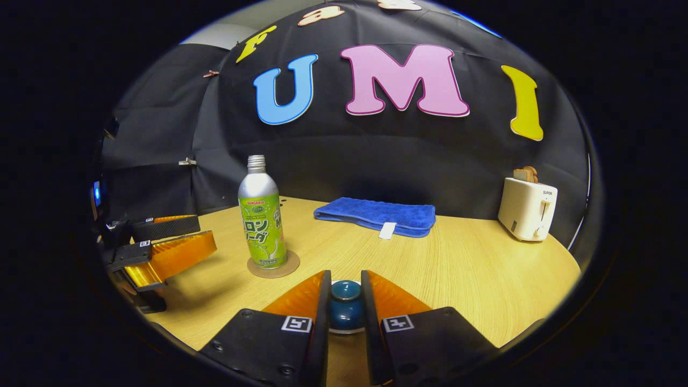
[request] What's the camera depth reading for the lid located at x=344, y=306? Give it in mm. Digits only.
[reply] 97
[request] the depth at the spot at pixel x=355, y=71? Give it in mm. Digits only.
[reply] 438
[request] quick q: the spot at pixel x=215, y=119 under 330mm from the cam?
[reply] no
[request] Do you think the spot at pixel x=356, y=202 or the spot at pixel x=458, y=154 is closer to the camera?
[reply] spot at pixel x=458, y=154
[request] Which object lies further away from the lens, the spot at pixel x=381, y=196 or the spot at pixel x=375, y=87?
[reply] spot at pixel x=381, y=196
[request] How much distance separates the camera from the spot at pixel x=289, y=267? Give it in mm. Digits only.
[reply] 260
